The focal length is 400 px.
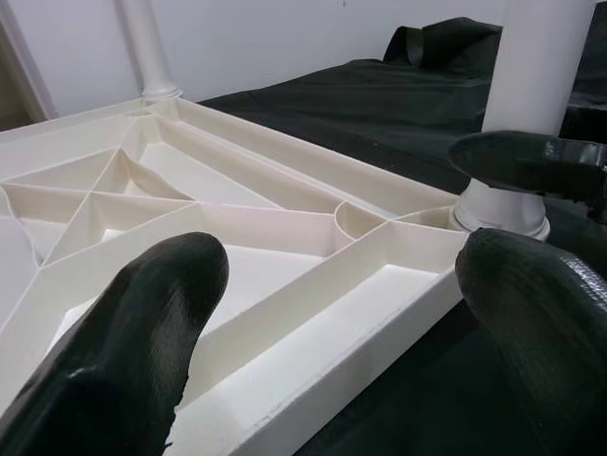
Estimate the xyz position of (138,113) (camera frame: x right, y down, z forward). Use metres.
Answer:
(-0.194, -0.135, 0.470)

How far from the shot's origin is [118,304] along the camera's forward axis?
0.213 ft

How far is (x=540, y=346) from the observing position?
70mm

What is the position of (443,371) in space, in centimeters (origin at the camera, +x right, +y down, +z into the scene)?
(6.2, 6.3, 17.6)

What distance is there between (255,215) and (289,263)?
3.9cm

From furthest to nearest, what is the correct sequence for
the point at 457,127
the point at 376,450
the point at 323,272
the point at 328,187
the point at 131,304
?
the point at 457,127, the point at 328,187, the point at 323,272, the point at 376,450, the point at 131,304

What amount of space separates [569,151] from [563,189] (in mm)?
18

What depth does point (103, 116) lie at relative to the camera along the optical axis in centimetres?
47.3

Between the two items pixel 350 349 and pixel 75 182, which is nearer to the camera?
pixel 350 349

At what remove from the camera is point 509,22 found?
173mm

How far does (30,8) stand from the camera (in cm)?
45.3

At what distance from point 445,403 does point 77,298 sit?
8.30 inches

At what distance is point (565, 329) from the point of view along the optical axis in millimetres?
65

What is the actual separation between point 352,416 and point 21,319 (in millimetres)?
171

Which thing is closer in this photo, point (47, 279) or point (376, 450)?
point (376, 450)

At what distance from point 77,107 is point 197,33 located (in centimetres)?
18.8

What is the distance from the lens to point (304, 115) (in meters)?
0.50

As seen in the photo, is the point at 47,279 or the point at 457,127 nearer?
the point at 47,279

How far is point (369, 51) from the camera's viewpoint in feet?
2.50

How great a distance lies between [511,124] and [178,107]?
41.6cm

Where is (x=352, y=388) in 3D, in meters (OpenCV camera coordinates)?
(0.020, 0.066, 0.166)

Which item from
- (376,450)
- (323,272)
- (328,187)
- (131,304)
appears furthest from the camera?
(328,187)

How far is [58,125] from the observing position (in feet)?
1.47
